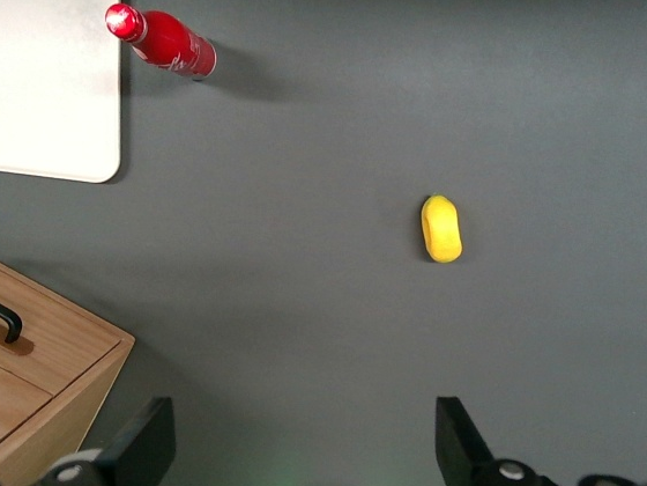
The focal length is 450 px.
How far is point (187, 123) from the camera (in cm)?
56.0
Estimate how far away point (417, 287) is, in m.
0.605
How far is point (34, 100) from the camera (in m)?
0.559
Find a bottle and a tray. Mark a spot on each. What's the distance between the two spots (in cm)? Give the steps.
Bottle: at (164, 41), depth ≈ 41.1 cm
Tray: at (34, 79), depth ≈ 55.3 cm
Difference across the image ≈ 21.8 cm
Depth difference = 55.3 − 41.1 = 14.2 cm
Total distance = √(difference across the image² + depth difference²) = √(21.8² + 14.2²) = 26.0 cm
